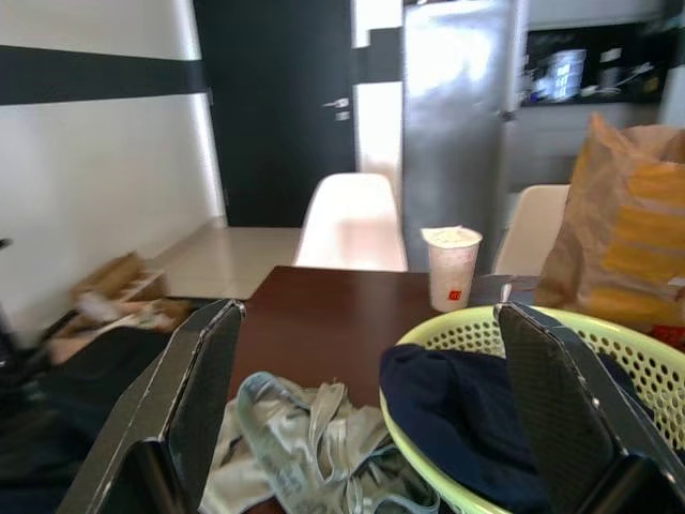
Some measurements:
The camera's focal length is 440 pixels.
Measured from the camera, the point at (603,318) is 20.1 inches away.
The picture puts the point at (288,484) at a depth of 15.4 inches.
Comparing how far the point at (630,299) and the point at (576,422) are from the camera, the nearer is the point at (576,422).
The distance from the camera to the point at (393,349) is 17.0 inches.
The distance from the camera to the point at (147,416) is 2.7 inches.
From the lens, the point at (647,469) is about 2.5 inches away.
The point at (647,469) lies at a distance from the point at (576,422) of about 0.5 inches.
